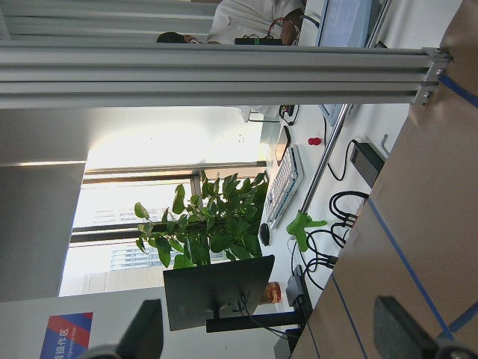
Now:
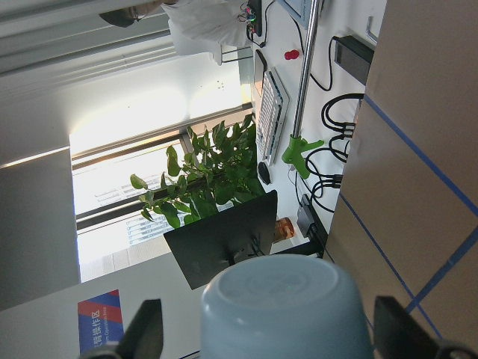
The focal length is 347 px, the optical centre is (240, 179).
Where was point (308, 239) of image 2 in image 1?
[292, 309]
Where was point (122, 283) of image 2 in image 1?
[98, 308]
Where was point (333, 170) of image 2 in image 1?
[330, 251]
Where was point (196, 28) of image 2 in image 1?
hidden
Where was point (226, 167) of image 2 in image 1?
[228, 217]
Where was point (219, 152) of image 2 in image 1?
[225, 201]
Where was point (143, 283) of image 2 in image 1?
[119, 312]
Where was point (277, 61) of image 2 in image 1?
[300, 141]
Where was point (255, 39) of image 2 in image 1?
[286, 117]
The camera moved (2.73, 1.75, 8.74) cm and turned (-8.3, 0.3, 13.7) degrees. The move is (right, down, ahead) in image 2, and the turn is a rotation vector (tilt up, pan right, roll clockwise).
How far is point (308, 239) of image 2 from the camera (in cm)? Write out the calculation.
Same point in image 1: (292, 309)
Lens distortion: small
Corrected for the turn = (292, 309) rotated by (8.3, -0.3, -13.7) degrees = (310, 240)
Parallax in x = 310 - 308 = 2 px, too small to triangulate
Depth ~ 121.4 cm
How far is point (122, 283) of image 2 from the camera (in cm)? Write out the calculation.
Same point in image 1: (98, 308)
Lens distortion: small
Corrected for the turn = (98, 308) rotated by (8.3, -0.3, -13.7) degrees = (130, 282)
Parallax in x = 130 - 122 = 8 px, too small to triangulate
Depth ~ 256.2 cm
